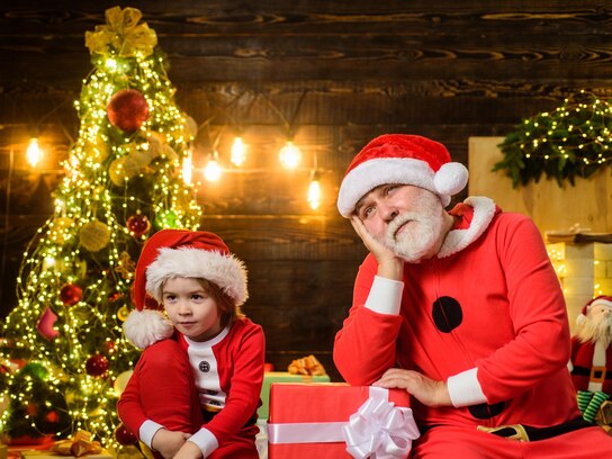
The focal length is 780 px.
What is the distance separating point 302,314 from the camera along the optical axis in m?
4.79

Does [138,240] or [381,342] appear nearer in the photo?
[381,342]

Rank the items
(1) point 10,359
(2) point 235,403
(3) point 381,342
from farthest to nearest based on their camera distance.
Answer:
(1) point 10,359, (2) point 235,403, (3) point 381,342

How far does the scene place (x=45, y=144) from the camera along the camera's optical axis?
193 inches

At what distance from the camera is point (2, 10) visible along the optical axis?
4.98 meters

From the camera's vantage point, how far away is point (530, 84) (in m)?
4.77

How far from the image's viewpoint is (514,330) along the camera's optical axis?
6.03ft

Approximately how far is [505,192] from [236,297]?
9.18 ft

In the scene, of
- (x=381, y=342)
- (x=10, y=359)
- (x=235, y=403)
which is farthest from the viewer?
(x=10, y=359)

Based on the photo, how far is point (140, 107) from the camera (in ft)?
11.8

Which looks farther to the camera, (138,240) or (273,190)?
(273,190)

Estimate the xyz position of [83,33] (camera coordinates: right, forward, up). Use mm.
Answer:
(-1406, 4914, 1242)

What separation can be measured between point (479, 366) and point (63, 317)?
7.96 ft

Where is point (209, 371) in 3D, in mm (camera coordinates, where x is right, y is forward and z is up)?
(-278, 2239, -411)

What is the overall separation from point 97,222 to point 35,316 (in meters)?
0.56

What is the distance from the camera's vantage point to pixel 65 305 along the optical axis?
11.8ft

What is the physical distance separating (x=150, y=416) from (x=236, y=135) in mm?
2915

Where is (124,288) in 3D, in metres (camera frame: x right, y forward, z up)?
(-0.86, 3.66, -0.28)

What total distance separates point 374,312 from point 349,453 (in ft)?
1.06

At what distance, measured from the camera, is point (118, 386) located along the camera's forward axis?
3.46 m

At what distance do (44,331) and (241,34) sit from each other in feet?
7.43

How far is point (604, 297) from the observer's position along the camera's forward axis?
388 cm

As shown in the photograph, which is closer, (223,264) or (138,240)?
(223,264)
